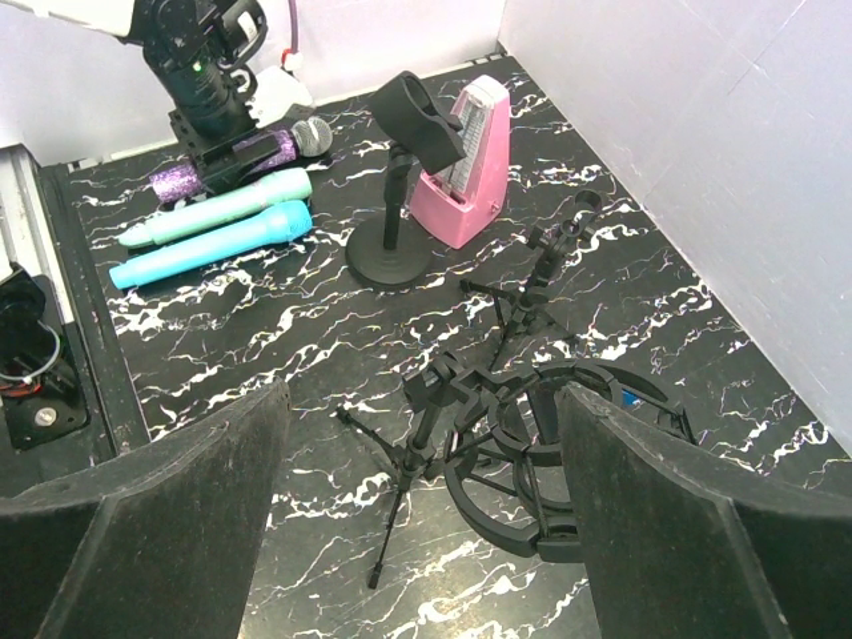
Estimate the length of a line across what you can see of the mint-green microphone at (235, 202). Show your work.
True size ≈ 23.3 cm
Endpoints: (119, 241), (307, 179)
Size in pixels = √((307 − 119)² + (241 − 179)²) = 198 px
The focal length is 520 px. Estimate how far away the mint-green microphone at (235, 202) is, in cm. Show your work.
Distance = focal length × true size / size in pixels = 520 × 23.3 / 198 = 61.2 cm
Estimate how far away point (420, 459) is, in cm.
40.6
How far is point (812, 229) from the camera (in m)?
0.568
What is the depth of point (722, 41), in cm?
57.9
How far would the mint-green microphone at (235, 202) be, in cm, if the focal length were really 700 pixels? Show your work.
Distance = focal length × true size / size in pixels = 700 × 23.3 / 198 = 82.4 cm
